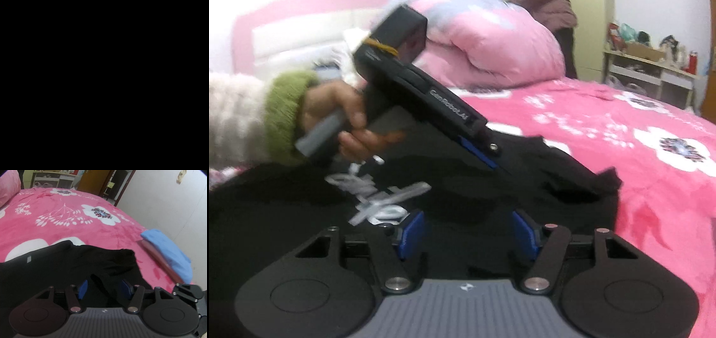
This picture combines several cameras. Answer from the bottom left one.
**Question:** delta depth point (94, 202) vs point (49, 214)? Report lengths in cm.
**Answer:** 34.0

**Question:** delta depth point (105, 180) vs the garment near (64, 263)? Report lengths in cm.
**Answer:** 177.4

**Question:** delta depth point (159, 249) vs point (28, 294)? Report lengths in cm.
**Answer:** 21.7

**Question:** delta depth point (138, 239) vs point (100, 292)? Report lengths in cm.
**Answer:** 27.4

**Question:** Quick check: how far is the garment near (64, 263) from point (105, 180)? Report lengths in cm.
**Answer:** 260.3

